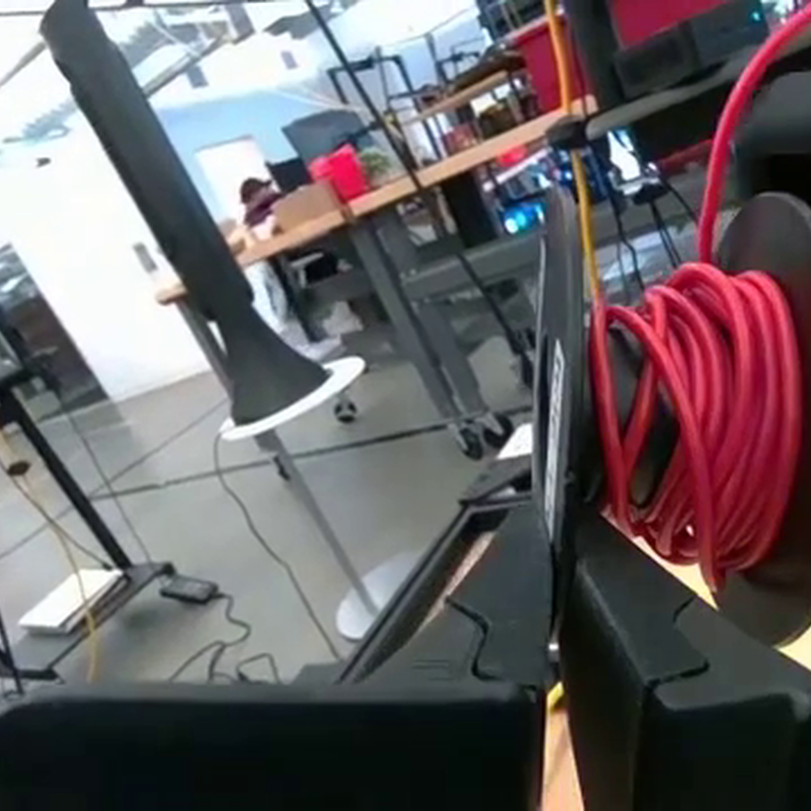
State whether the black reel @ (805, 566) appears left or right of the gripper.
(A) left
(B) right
B
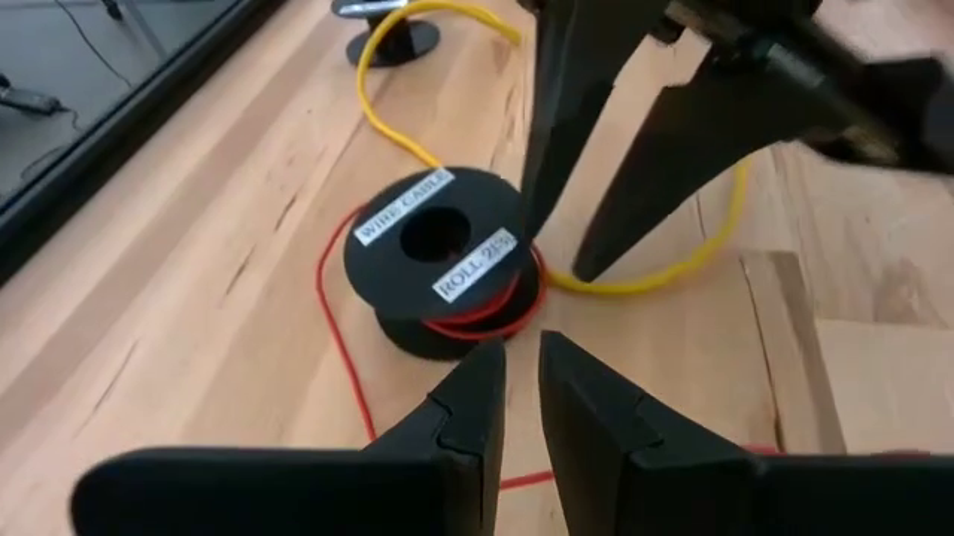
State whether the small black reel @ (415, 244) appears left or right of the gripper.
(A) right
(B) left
B
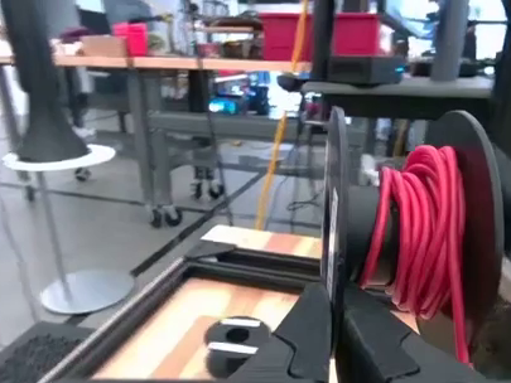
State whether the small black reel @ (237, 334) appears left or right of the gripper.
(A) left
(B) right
A
